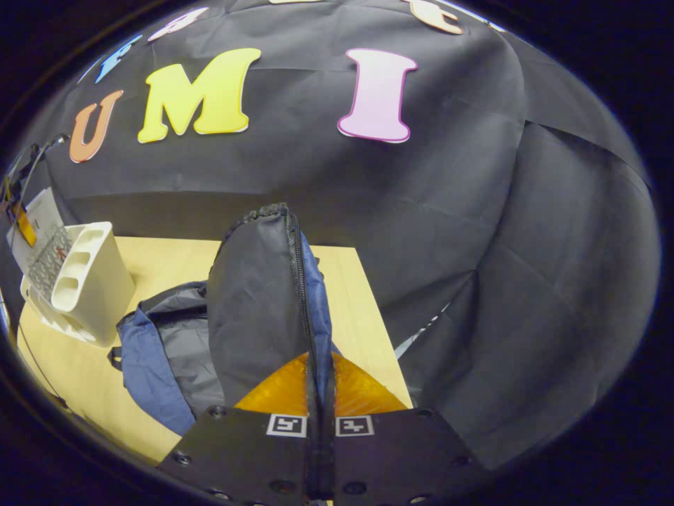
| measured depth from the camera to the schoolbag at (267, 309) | 14.8 centimetres |
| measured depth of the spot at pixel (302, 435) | 5.3 centimetres |
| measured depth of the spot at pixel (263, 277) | 15.5 centimetres |
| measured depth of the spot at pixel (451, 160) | 53.1 centimetres |
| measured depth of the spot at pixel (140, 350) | 25.2 centimetres |
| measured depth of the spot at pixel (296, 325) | 13.6 centimetres |
